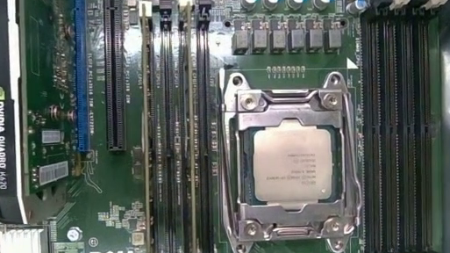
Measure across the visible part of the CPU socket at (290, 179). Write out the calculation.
Physical size ~ 8.2 cm
Edges: (290, 90), (290, 239)
Size in pixels = 239 - 90 = 149 px
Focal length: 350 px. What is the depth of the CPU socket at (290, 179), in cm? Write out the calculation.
Depth = focal length * physical size / size in pixels = 350 * 8.2 / 149 = 19.3 cm
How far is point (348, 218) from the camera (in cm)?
19.4
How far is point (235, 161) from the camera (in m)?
0.192
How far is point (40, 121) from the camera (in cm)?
13.4
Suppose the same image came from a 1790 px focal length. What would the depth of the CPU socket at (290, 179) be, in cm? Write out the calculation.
Depth = focal length * physical size / size in pixels = 1790 * 8.2 / 149 = 98.5 cm
